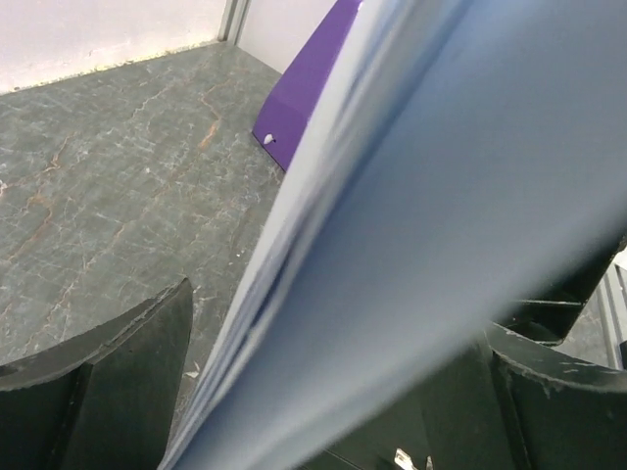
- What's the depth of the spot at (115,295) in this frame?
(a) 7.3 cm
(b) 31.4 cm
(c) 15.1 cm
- b
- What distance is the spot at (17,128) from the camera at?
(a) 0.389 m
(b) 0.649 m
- a
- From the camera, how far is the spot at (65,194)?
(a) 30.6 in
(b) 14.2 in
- b
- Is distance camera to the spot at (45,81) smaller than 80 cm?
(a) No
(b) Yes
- b
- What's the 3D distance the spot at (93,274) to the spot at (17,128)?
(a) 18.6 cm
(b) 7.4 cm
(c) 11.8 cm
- a
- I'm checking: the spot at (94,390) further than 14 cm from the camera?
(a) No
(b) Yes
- a
